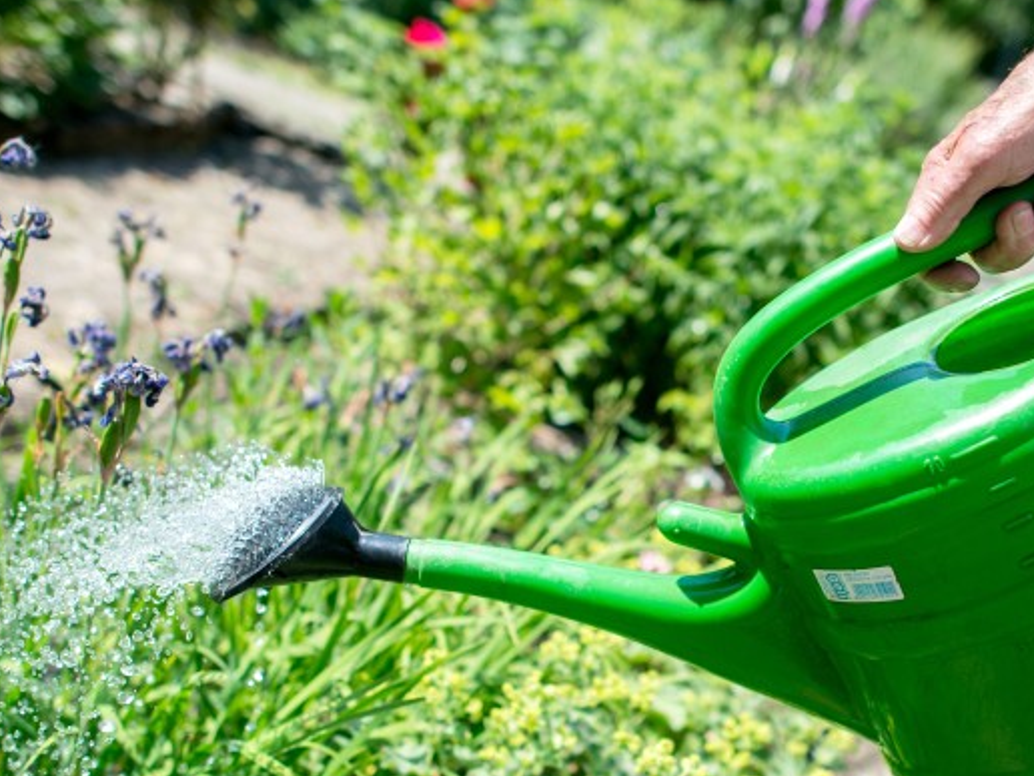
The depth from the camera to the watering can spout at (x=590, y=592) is 101.2 cm.
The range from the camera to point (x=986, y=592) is 92.1 cm.
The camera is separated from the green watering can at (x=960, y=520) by 90.6 cm.
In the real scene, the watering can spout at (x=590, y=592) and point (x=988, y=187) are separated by 31.4 cm, point to point.
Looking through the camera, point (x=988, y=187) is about 95.9 cm away.
